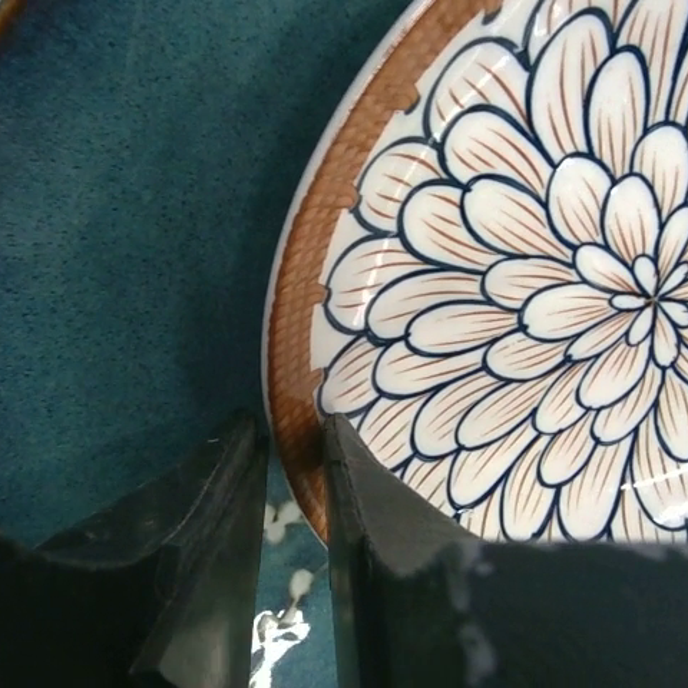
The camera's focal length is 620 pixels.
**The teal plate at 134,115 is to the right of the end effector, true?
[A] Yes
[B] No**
[B] No

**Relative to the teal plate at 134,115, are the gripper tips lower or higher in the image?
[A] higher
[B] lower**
[B] lower

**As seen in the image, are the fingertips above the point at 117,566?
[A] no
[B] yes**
[B] yes

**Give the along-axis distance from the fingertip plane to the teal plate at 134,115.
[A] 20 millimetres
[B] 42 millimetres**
[A] 20 millimetres

